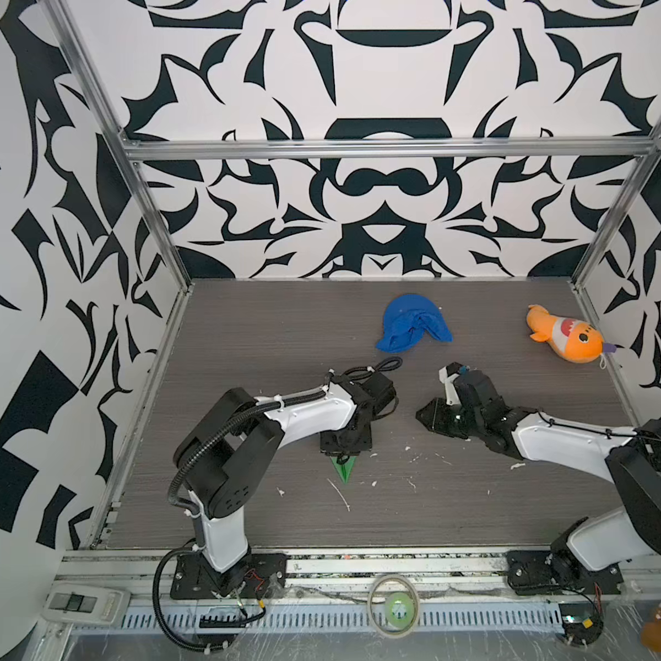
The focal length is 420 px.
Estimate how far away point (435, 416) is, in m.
0.810
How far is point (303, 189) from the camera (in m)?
1.061
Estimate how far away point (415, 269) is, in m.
1.255
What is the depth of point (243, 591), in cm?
73.2
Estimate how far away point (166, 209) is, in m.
1.095
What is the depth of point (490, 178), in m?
1.048
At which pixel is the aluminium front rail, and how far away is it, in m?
(86, 577), 0.764 m
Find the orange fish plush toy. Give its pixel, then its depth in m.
(576, 340), 1.001 m
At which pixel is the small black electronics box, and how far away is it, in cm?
(582, 622), 71.8 cm
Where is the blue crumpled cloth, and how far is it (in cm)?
(407, 317), 107.1 cm
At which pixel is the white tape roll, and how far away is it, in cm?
(369, 613), 70.3 cm
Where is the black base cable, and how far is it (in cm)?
(157, 569), 70.0 cm
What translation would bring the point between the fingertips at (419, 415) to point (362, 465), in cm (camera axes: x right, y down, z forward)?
-12.5, 10.1, -2.6
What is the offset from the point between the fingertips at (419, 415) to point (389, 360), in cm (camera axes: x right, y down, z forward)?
-7.2, -13.0, -10.0
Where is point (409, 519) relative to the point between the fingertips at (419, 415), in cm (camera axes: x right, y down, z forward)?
-3.2, 18.4, -9.2
